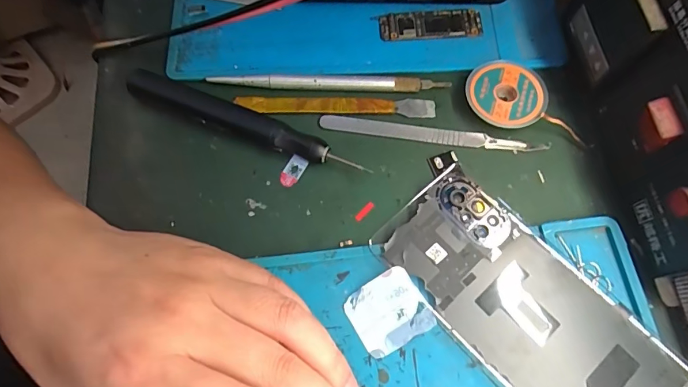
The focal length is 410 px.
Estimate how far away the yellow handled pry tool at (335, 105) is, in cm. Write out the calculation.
Opposite edges: (234, 103), (435, 109)
Physical size across the line of sight: about 11.8 cm
Size in the image = sqrt((435 - 234)^2 + (109 - 103)^2) = 201 px
Distance from the camera = focal length * physical size / size in the image = 410 * 11.8 / 201 = 24.1 cm
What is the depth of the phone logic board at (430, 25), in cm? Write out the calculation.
Opposite edges: (379, 27), (481, 22)
Physical size across the line of sight: about 6.3 cm
Size in the image = sqrt((481 - 379)^2 + (27 - 22)^2) = 102 px
Distance from the camera = focal length * physical size / size in the image = 410 * 6.3 / 102 = 25.3 cm
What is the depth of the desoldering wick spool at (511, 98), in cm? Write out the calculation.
Opposite edges: (465, 94), (548, 94)
Physical size across the line of sight: about 4.8 cm
Size in the image = 548 - 465 = 83 px
Distance from the camera = focal length * physical size / size in the image = 410 * 4.8 / 83 = 23.7 cm
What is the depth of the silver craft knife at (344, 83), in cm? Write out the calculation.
Opposite edges: (208, 82), (450, 82)
Physical size across the line of sight: about 14.3 cm
Size in the image = 450 - 208 = 242 px
Distance from the camera = focal length * physical size / size in the image = 410 * 14.3 / 242 = 24.2 cm
